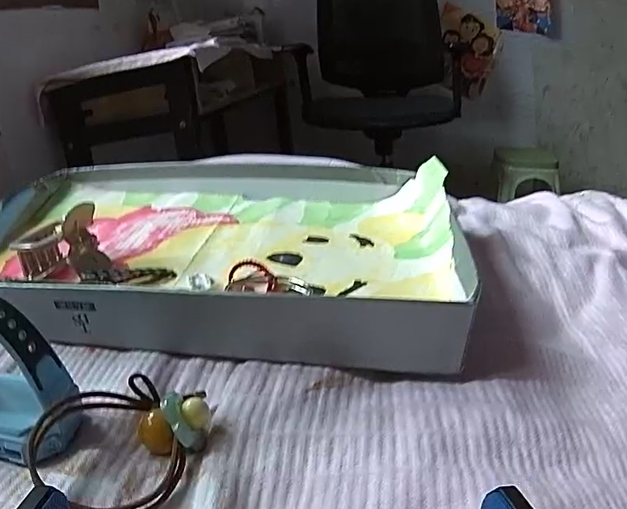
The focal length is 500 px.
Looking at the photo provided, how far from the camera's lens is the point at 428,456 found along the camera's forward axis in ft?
0.548

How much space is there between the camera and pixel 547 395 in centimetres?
20.7

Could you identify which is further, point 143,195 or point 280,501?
point 143,195

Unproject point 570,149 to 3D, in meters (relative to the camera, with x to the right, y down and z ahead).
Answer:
(1.163, -0.520, 2.019)

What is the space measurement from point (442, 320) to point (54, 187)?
39.9 centimetres

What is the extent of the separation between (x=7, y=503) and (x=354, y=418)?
5.39 inches

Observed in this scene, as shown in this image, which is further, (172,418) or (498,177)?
(498,177)

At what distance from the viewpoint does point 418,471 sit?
0.526 feet

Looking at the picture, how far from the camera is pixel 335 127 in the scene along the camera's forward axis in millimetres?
1587

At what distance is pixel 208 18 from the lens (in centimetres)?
193.9

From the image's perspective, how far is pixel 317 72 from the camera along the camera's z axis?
191.8 centimetres

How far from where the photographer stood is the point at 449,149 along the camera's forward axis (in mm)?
2112

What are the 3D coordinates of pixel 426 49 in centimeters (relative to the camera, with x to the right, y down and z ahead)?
(42.2, -77.4, 171.2)

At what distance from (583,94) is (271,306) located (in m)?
2.237

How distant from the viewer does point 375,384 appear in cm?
21.0

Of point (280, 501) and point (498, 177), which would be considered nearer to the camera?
point (280, 501)

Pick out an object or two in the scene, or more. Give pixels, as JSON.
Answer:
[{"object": "hair tie", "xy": [113, 460]}]

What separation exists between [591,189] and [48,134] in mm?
2171
